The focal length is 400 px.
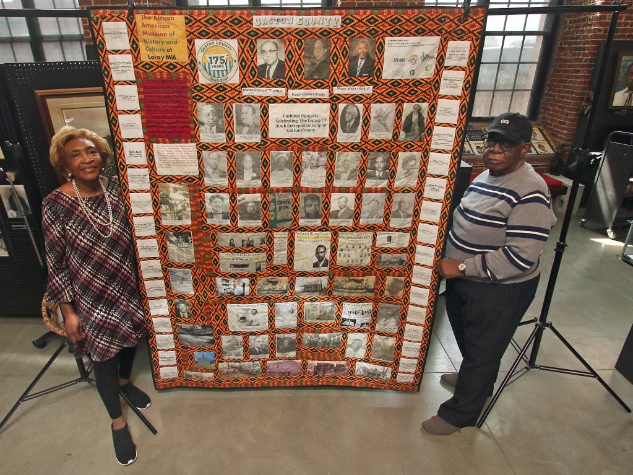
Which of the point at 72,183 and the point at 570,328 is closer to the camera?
the point at 72,183

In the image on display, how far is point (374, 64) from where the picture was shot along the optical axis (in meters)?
1.80

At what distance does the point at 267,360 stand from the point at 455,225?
4.45 feet

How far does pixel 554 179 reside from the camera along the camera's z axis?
222 inches

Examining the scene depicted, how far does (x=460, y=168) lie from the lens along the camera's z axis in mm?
3023

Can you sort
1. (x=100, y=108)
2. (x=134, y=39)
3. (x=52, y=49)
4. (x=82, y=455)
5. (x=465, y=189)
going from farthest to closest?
(x=52, y=49)
(x=465, y=189)
(x=100, y=108)
(x=82, y=455)
(x=134, y=39)

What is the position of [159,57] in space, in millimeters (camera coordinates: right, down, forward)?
(-698, -797, 1726)

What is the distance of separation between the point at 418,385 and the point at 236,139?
183cm

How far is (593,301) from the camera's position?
11.8 ft

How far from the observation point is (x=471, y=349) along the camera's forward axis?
2.13 m

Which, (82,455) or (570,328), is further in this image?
(570,328)

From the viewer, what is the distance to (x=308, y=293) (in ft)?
7.41

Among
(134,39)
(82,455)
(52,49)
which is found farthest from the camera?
(52,49)

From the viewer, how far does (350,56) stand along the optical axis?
178 cm

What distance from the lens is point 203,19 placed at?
168 cm

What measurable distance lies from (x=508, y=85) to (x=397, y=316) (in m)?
5.38

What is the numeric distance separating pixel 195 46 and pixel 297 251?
1095 mm

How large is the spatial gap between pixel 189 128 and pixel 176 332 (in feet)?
3.86

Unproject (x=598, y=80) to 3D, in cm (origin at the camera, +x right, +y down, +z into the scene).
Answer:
(144, -80, 210)

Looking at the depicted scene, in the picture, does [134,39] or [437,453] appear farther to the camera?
[437,453]

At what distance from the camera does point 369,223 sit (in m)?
2.11

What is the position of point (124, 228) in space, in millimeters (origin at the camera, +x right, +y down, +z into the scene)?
(-964, -46, 1946)

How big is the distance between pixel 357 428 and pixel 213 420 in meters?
0.84
